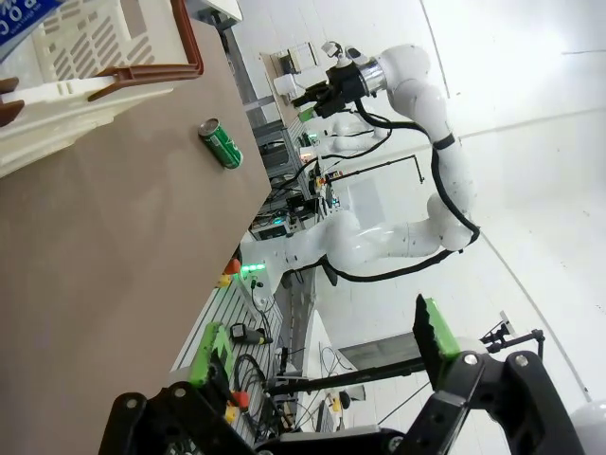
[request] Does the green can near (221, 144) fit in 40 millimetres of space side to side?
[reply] no
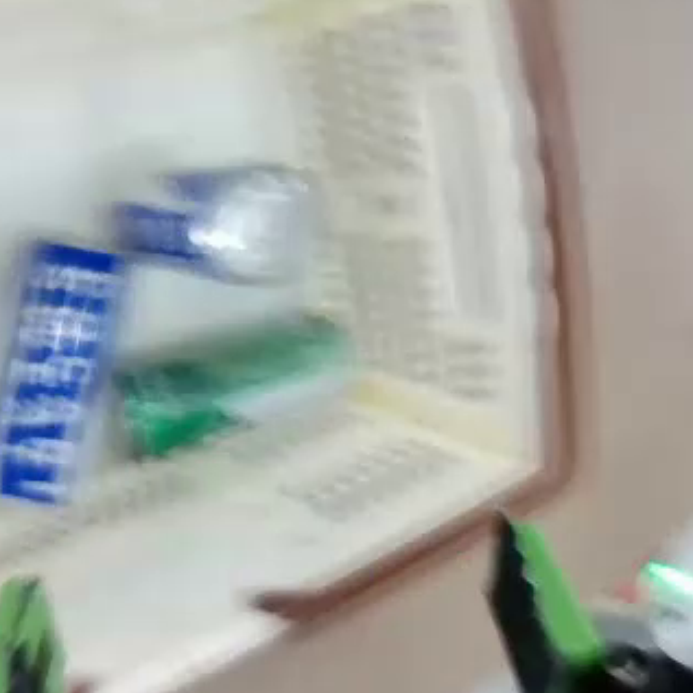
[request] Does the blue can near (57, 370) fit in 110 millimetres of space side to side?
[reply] yes
